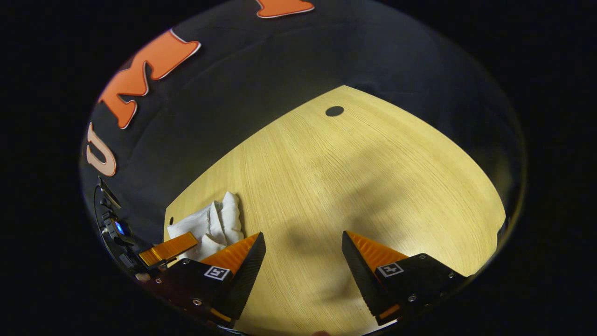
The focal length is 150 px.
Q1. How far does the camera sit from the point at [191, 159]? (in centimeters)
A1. 47.1

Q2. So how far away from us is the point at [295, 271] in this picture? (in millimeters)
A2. 197

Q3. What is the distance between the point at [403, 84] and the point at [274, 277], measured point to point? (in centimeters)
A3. 73.9

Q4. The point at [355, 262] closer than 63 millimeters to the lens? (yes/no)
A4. No.

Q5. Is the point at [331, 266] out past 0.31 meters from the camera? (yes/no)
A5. No.

